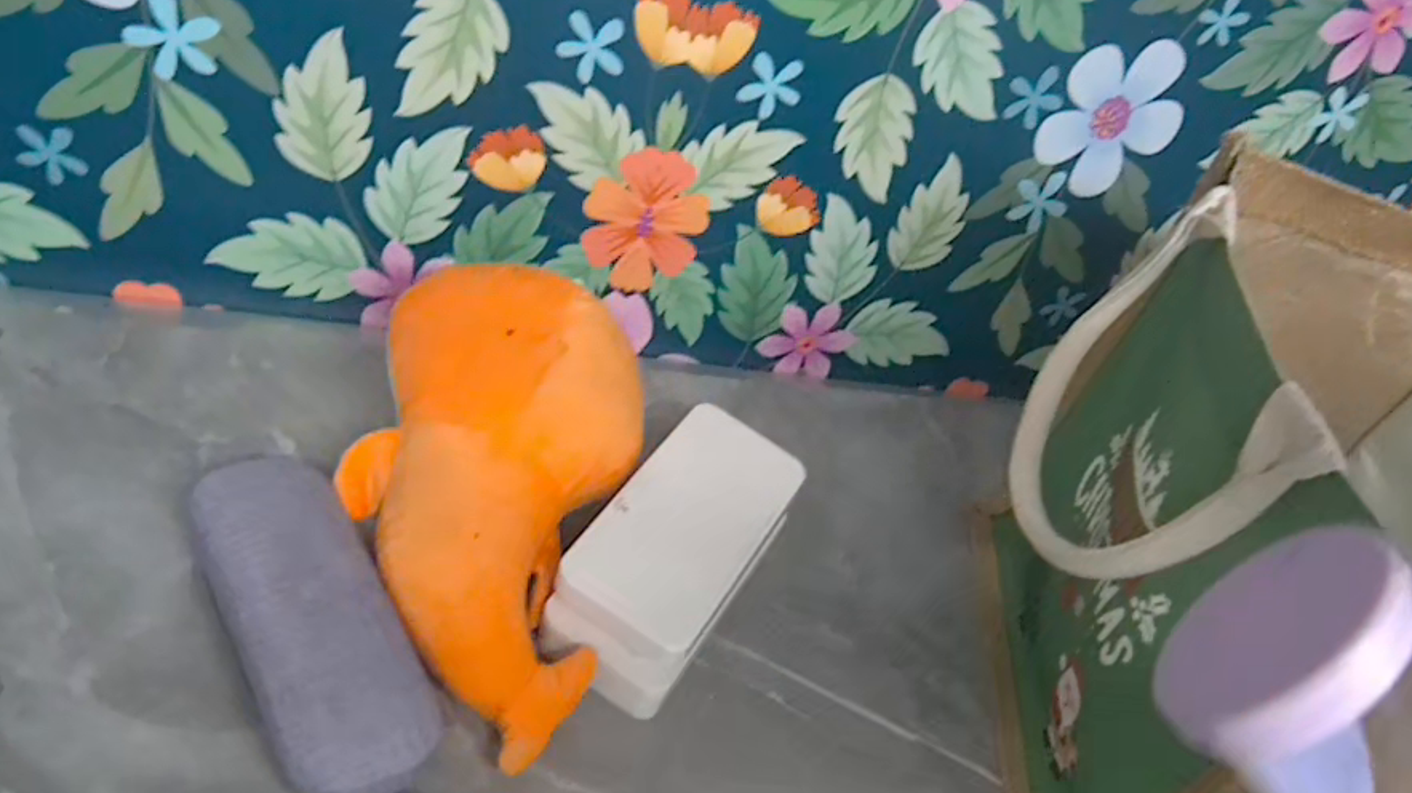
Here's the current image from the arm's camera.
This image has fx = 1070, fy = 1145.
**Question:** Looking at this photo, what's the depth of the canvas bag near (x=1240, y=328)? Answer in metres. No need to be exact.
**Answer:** Around 0.39 m.

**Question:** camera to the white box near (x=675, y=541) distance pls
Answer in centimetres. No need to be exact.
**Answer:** It's about 48 cm away.

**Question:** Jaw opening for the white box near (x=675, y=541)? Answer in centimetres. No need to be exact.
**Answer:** Maybe 7 cm.

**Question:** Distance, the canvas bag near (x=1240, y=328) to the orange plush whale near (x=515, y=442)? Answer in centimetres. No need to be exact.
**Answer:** Somewhere around 29 cm.

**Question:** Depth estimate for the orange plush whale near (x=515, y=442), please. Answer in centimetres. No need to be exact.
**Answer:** That's 46 cm.

